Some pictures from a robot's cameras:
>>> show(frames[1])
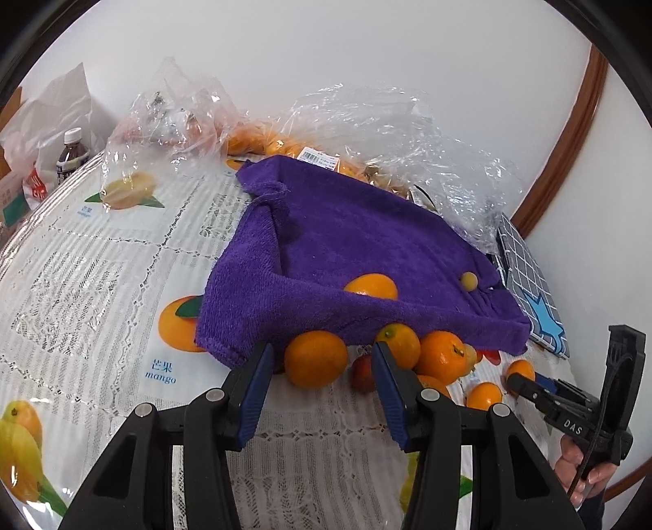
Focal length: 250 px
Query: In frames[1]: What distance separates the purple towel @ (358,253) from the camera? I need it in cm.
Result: 24.3 centimeters
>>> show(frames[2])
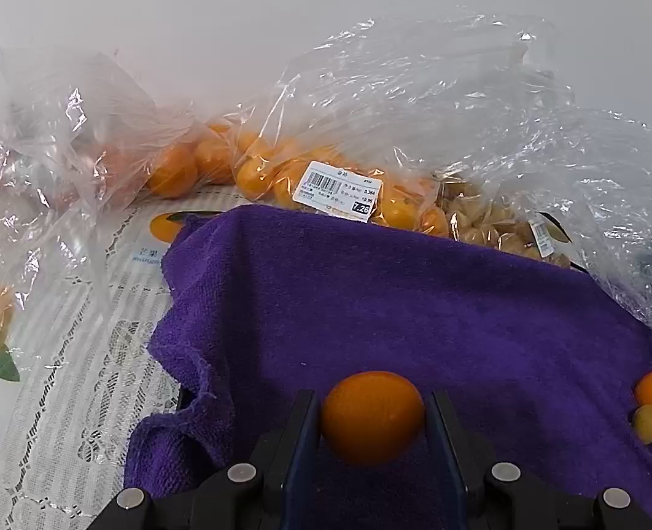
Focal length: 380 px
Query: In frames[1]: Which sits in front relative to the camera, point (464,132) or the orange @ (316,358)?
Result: the orange @ (316,358)
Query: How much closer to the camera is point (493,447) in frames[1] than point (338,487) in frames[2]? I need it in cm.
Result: 7.4 centimeters
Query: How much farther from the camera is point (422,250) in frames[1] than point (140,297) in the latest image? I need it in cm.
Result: 12.6 centimeters
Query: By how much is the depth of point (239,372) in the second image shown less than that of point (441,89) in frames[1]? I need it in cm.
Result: 20.1 centimeters
